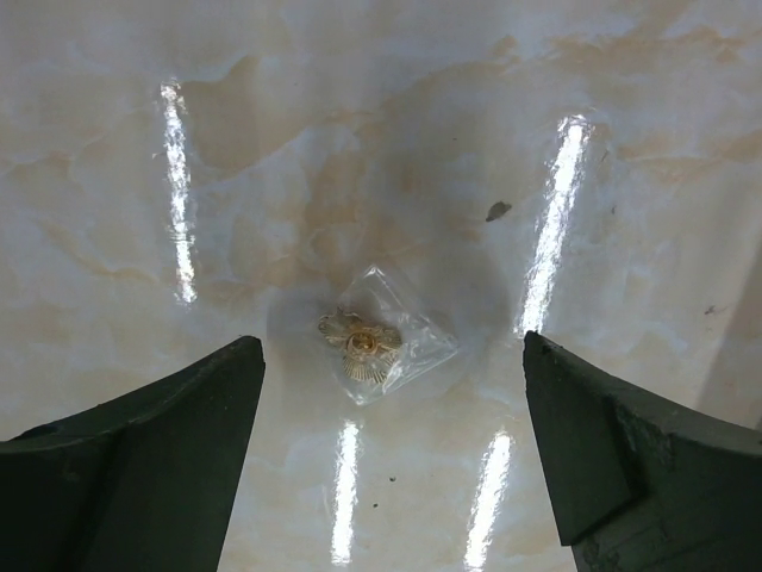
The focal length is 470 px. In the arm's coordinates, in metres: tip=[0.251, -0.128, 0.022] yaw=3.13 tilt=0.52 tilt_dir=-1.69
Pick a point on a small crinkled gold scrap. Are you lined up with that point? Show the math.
Small crinkled gold scrap: pixel (369, 344)
Going straight down, the gripper lands at: (388, 330)
Offset right in the picture ≈ -0.007 m
Offset up in the picture ≈ -0.005 m
Picture right, in the arm's axes = (cos(yaw), sin(yaw)) = (cos(3.13), sin(3.13)) = (-1.000, 0.012)
Picture up, in the arm's axes = (-sin(yaw), cos(yaw)) = (-0.012, -1.000)
Move = offset right × picture right + offset up × picture up = -0.007 × (-1.000, 0.012) + (-0.005) × (-0.012, -1.000) = (0.007, 0.005) m
Goal = tip + move = (0.251, -0.128) + (0.007, 0.005) = (0.258, -0.123) m
Length of the move = √(0.007² + 0.005²) = 0.009 m
Lined up (within 0.02 m)? 0.009 < 0.02, so yes
